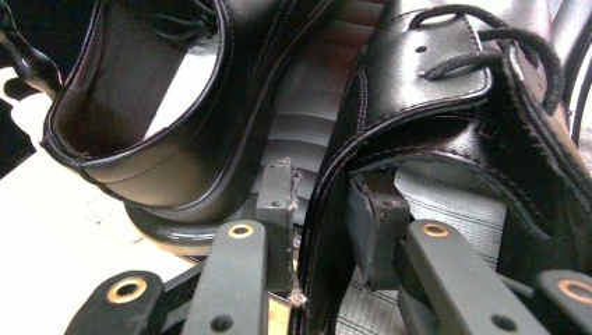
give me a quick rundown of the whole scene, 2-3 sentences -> Two black lace-up shoes sit side by side, with a dark grey gripper reaching in from the bottom edge. The gripper's jaws are around the side wall of the right shoe. There's a bright white surface at the lower left and a ribbed grey surface behind and between the shoes.
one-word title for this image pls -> Footwear
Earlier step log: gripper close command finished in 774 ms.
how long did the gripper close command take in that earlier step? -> The gripper close command took 774 ms.
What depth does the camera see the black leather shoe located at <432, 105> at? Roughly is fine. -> About 8 cm
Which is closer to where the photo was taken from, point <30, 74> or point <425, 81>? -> Point <425, 81>
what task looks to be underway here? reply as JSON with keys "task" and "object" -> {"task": "gripping or handling footwear", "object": "shoe"}
